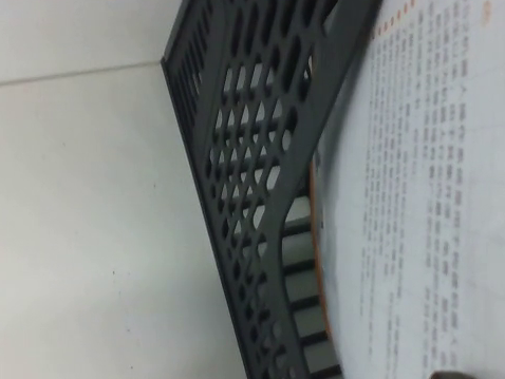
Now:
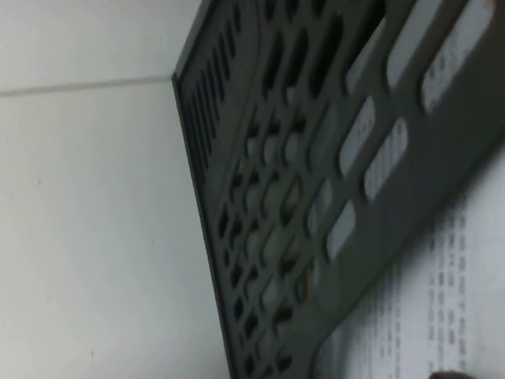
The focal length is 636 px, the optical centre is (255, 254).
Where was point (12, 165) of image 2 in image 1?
[27, 138]
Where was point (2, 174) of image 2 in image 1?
[20, 146]
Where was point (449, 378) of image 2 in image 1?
on the gripper
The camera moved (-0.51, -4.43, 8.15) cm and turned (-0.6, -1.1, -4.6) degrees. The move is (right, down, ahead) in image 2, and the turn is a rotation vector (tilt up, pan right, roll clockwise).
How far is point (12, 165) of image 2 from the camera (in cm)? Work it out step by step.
Match in image 1: (27, 138)
Lens distortion: small
Without the rotation = (27, 138) rotated by (0.6, 1.1, 4.6) degrees = (50, 115)
Parallax in y = 115 - 165 = -50 px
Pixels from centre = 115 - 254 = -139 px
Depth = (focal length * move down - pixels from centre * move ahead) / parallax = (636 * (-4.43) - (-139) * 8.15) / (-50) = (-2817.48 - (-1132.85)) / (-50) = -1684.63 / (-50) = 33.7 cm
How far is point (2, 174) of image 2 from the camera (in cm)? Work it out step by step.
Match in image 1: (20, 146)
Lens distortion: small
Without the rotation = (20, 146) rotated by (0.6, 1.1, 4.6) degrees = (43, 122)
Parallax in y = 122 - 174 = -52 px
Pixels from centre = 122 - 254 = -132 px
Depth = (focal length * move down - pixels from centre * move ahead) / parallax = (636 * (-4.43) - (-132) * 8.15) / (-52) = (-2817.48 - (-1075.8)) / (-52) = -1741.68 / (-52) = 33.5 cm
